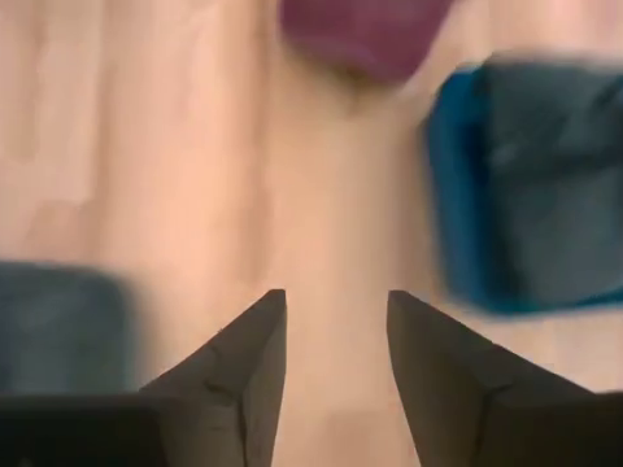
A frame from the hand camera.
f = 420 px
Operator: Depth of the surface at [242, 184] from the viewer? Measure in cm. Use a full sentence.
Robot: From the lens, the surface at [242, 184] is about 35.0 centimeters away.
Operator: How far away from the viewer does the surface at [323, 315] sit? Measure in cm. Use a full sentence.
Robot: The estimated depth of the surface at [323, 315] from the camera is 34.3 centimeters.
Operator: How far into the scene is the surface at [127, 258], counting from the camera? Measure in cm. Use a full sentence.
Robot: From the viewpoint of this photo, the surface at [127, 258] is 33.1 centimeters away.
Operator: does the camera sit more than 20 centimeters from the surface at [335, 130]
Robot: Yes.
